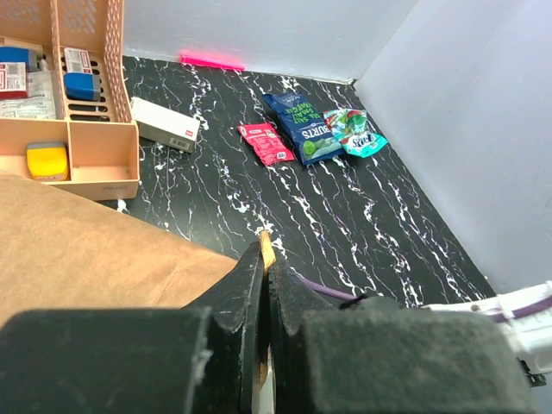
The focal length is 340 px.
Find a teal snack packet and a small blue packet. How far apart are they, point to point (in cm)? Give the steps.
Teal snack packet: at (348, 124), depth ≈ 80.4 cm
Small blue packet: at (304, 124), depth ≈ 73.8 cm
Difference across the image ≈ 11.3 cm
Depth difference = 80.4 − 73.8 = 6.6 cm
Straight-line distance = √(difference across the image² + depth difference²) = √(11.3² + 6.6²) = 13.1 cm
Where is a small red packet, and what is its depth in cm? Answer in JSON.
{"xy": [267, 144], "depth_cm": 68.3}
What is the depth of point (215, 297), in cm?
8.7
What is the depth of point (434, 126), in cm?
86.5
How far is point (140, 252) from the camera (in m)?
0.232
